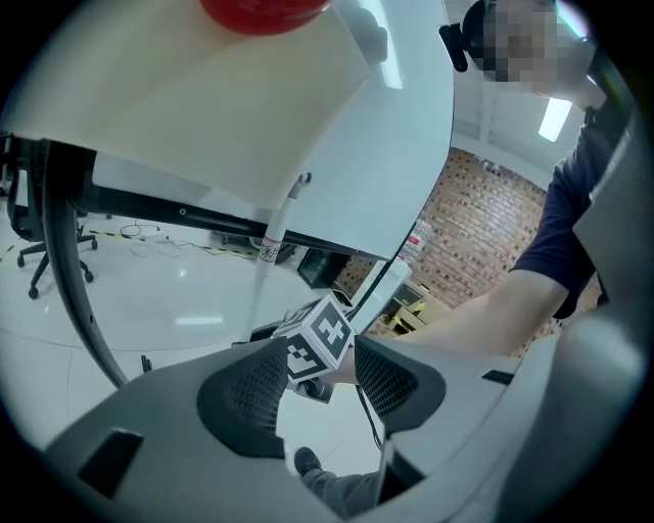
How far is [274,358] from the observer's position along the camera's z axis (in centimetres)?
8.8

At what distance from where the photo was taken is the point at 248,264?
5.479 feet

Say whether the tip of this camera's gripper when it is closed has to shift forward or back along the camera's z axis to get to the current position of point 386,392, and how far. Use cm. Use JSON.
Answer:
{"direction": "back", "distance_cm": 4.4}

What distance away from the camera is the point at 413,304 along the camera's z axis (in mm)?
1231

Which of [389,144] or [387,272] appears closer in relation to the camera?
[389,144]

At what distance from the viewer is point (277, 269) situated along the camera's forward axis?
189.4 cm

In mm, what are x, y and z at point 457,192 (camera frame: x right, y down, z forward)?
(1506, -701, 1291)

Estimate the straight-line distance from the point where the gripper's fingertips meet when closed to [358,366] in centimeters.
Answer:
3.7

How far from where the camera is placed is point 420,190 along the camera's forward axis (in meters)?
0.634

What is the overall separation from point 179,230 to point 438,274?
294.0 centimetres

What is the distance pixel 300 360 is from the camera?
160 millimetres

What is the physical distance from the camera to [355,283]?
78.21 inches

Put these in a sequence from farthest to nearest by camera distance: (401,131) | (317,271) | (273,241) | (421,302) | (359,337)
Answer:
(317,271) > (421,302) > (401,131) > (273,241) > (359,337)

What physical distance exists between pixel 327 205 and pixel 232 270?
1.487 m

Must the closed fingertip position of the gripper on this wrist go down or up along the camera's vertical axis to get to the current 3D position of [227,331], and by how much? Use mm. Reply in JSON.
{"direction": "down", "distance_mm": 427}

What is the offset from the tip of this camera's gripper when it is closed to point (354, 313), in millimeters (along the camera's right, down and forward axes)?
(258, 391, 1039)

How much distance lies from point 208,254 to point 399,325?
197.4cm

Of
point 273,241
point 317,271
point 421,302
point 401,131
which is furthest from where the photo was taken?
point 317,271

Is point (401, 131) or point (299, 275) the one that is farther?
point (299, 275)

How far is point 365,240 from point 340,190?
23.4 cm

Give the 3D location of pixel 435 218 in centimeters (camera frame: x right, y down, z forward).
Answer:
(127.4, -42.2, 144.1)

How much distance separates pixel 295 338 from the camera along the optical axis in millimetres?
157

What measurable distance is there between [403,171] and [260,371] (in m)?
0.510

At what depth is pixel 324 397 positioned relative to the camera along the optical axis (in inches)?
8.07

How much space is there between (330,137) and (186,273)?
1.439 meters

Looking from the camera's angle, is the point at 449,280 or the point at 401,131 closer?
the point at 401,131

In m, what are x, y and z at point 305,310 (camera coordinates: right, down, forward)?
(-0.021, 0.075, 0.207)
